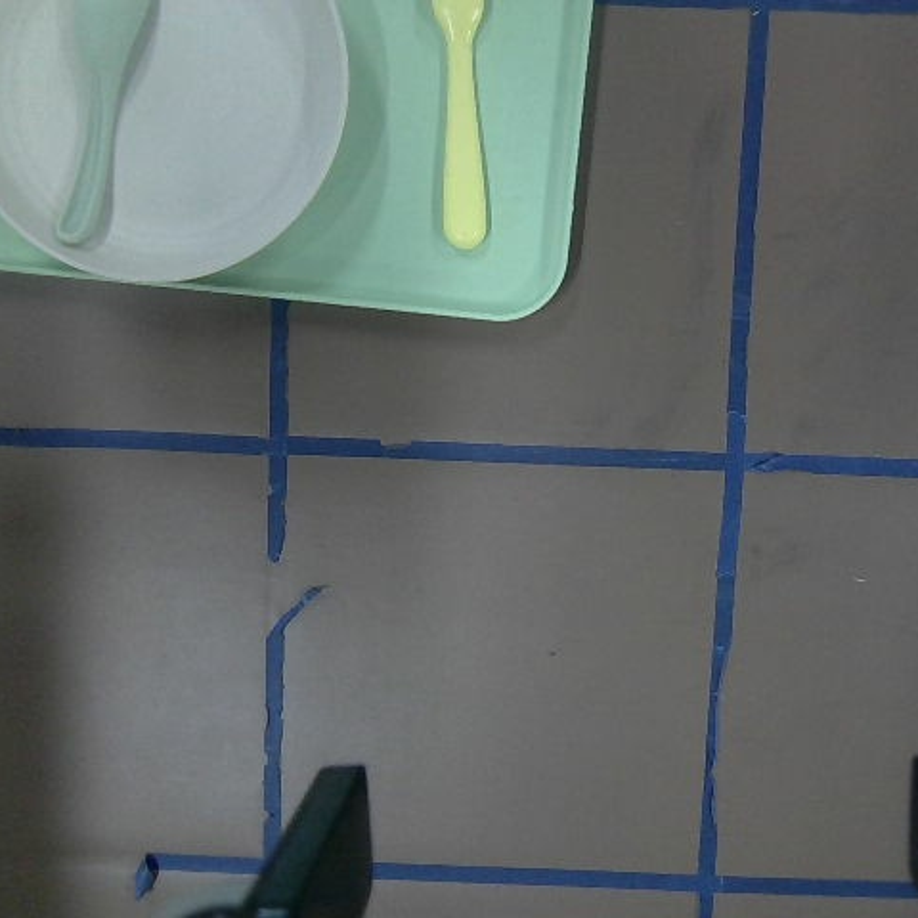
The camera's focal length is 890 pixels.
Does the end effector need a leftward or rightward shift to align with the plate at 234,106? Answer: left
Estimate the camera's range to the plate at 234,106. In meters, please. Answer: approx. 0.452 metres
